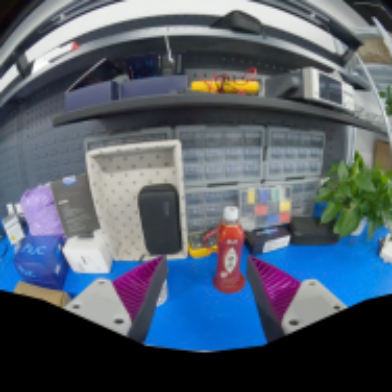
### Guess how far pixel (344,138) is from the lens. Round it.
approx. 71 cm

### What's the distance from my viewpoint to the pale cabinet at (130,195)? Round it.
approx. 54 cm

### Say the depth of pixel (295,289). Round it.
approx. 8 cm

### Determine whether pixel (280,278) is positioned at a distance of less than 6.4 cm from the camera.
no

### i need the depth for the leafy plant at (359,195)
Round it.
approx. 43 cm

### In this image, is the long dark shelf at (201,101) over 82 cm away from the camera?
no

